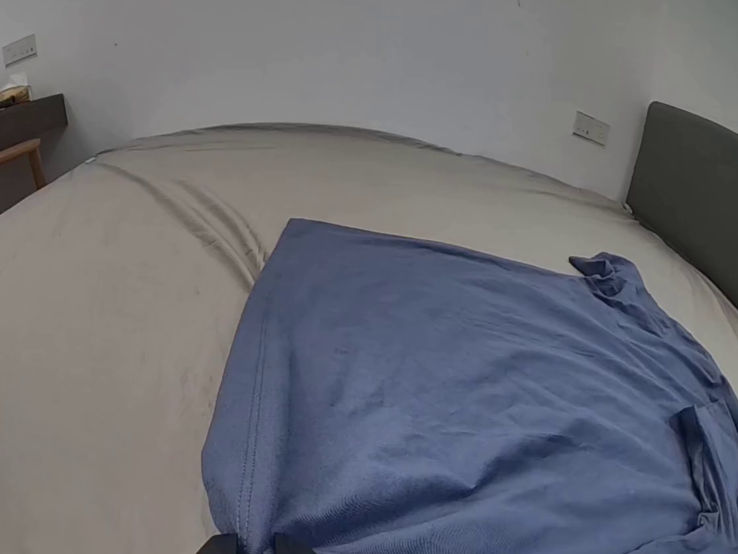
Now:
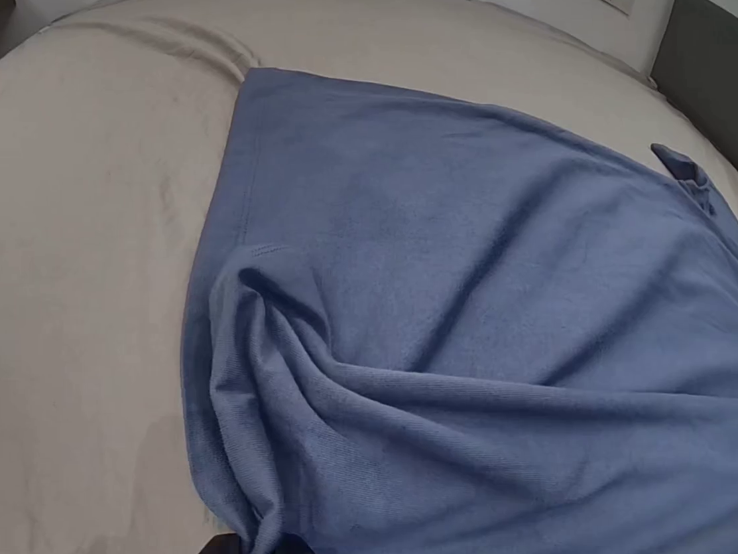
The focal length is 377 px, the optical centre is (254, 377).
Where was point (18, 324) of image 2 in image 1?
[75, 458]
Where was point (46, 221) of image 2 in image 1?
[97, 381]
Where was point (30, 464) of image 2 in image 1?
out of view
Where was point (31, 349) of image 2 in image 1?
[85, 479]
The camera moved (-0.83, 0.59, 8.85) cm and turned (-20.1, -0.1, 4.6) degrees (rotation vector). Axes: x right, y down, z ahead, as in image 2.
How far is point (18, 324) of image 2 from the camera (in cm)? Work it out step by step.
Match in image 1: (75, 458)
Lens distortion: too large to triangulate
Depth: about 15.8 cm
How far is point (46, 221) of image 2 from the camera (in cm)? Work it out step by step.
Match in image 1: (97, 381)
Lens distortion: too large to triangulate
Depth: about 19.0 cm
